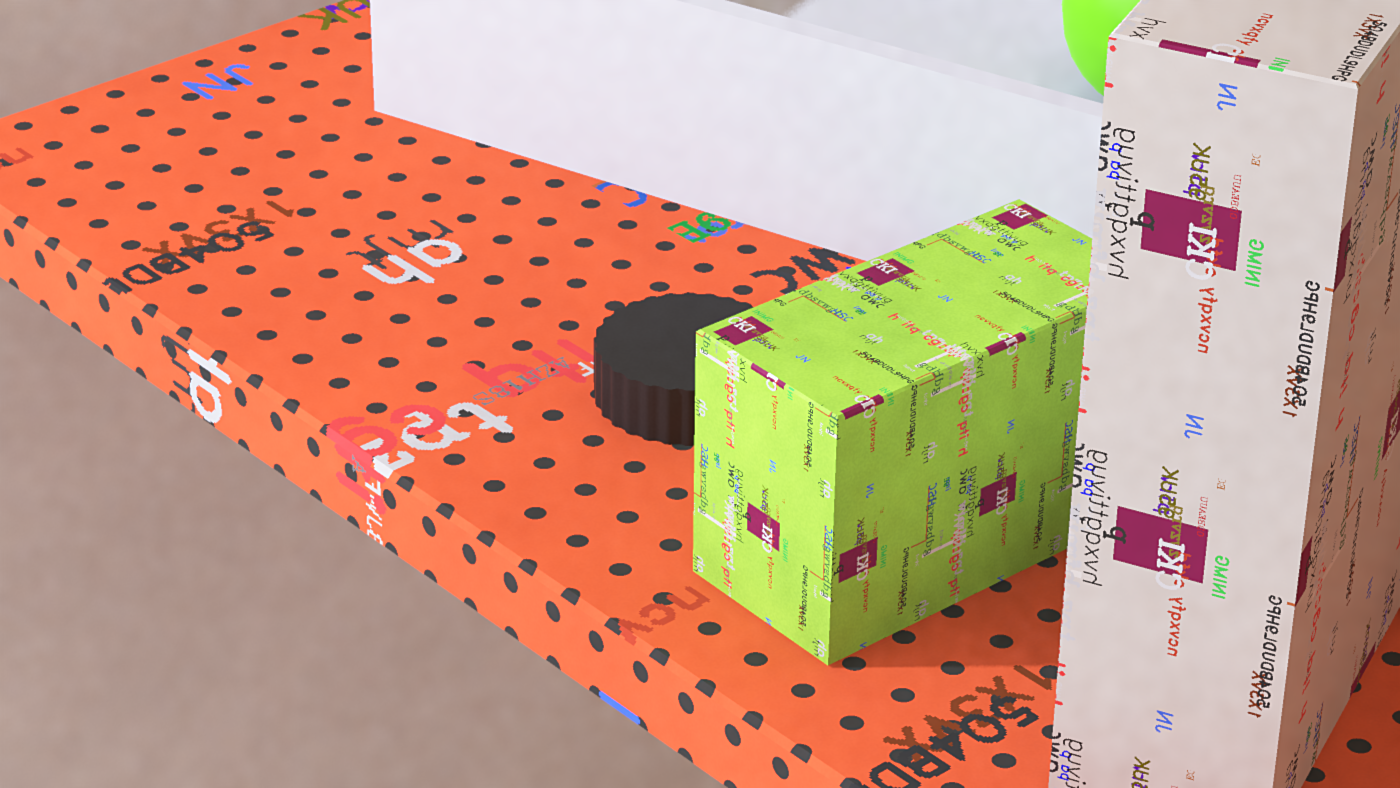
Please tell me whether the point at (1349,416) or the point at (244,482) is farther from the camera. Answer: the point at (244,482)
Depth to the box located at (893,431), please. Answer: 37.1 inches
Camera distance of the point at (1351,545)? Answer: 35.7 inches
Judging from the image, how far is the box located at (893,431) from the point at (244,482)? Answer: 25.8 inches
The point at (654,29) and the point at (288,671): which of them is farther from the lens? Answer: the point at (288,671)
camera to the point at (1044,559) distance pls Answer: 39.8 inches
